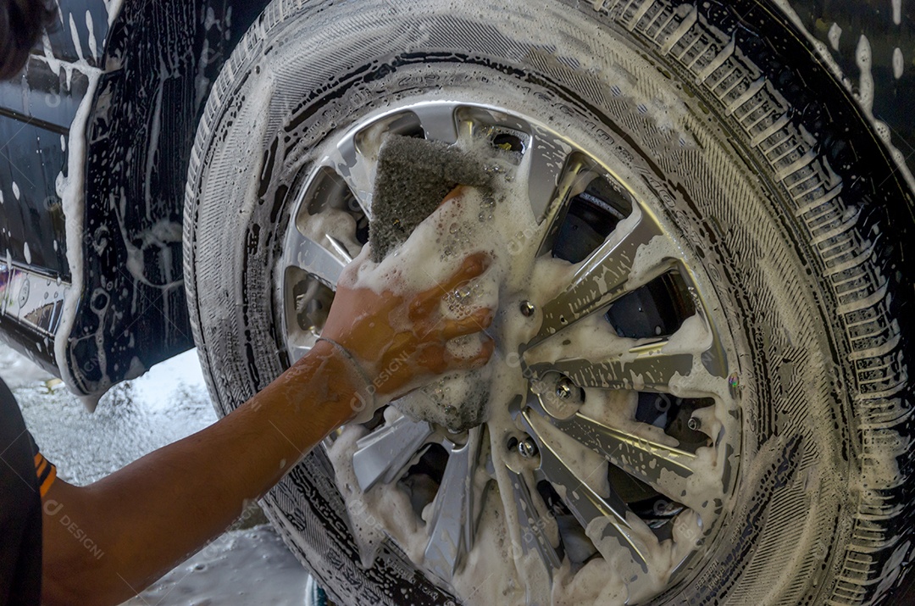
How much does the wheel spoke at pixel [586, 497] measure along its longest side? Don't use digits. eighteen centimetres
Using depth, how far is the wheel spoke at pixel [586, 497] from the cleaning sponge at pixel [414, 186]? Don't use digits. thirty-two centimetres
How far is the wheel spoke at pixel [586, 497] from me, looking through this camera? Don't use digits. one hundred twelve centimetres
